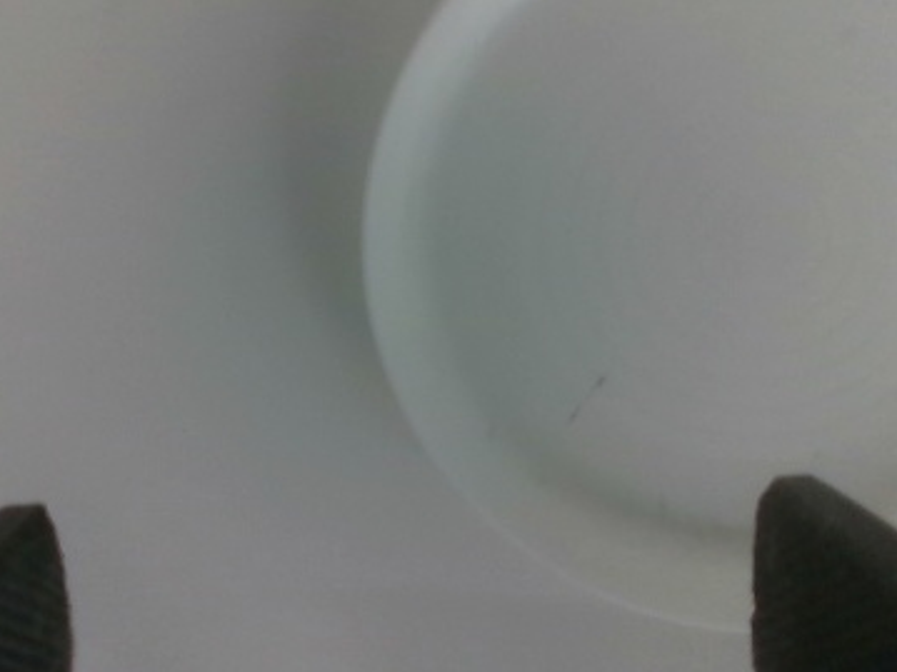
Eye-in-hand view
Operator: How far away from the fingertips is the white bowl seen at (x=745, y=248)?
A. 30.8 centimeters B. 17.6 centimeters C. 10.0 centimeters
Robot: B
